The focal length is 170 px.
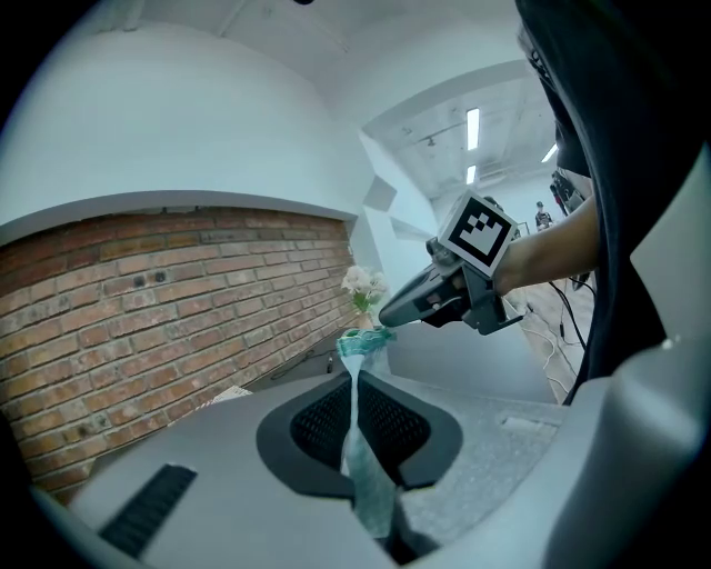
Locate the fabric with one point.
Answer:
(359,445)

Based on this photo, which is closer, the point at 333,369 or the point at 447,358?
the point at 447,358

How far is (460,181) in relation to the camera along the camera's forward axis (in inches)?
142.00

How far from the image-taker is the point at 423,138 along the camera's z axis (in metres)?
2.101

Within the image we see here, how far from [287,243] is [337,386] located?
0.803 meters

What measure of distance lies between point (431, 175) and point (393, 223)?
9.085ft

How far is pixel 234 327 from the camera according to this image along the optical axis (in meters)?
0.527

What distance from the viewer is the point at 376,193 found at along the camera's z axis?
3.574ft

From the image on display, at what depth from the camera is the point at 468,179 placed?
3367 mm

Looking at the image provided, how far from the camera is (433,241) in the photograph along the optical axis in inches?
7.87

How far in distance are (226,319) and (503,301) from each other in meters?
0.730

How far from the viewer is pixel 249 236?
630 mm

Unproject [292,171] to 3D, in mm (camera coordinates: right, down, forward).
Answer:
(-297, -556, 694)

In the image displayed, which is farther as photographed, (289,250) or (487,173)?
(487,173)

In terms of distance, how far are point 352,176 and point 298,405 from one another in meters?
1.261

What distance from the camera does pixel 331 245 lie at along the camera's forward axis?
1.041 m

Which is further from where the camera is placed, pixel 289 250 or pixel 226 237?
pixel 289 250

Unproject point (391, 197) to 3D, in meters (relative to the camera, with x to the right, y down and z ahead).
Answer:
(0.301, -0.724, 1.252)
